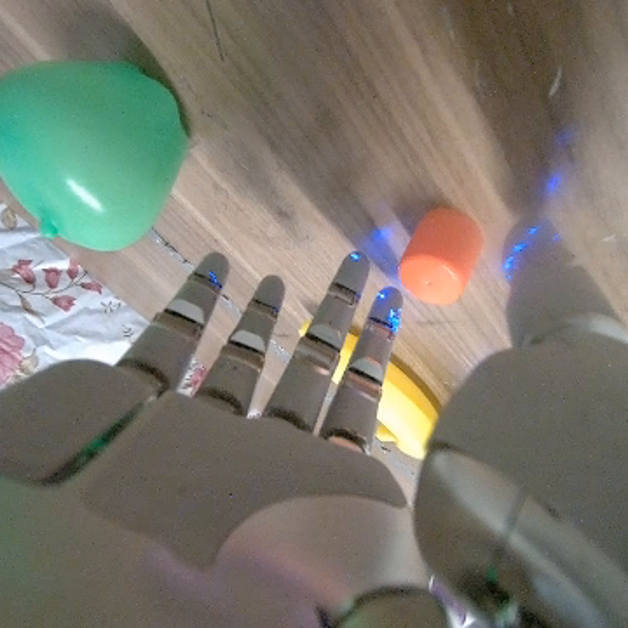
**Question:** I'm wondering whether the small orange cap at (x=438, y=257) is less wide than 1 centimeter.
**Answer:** No.

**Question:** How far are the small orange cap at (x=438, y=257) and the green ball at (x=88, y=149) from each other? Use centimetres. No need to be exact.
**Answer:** Around 14 centimeters.

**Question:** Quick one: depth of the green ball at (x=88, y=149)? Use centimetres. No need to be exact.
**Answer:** Around 15 centimeters.

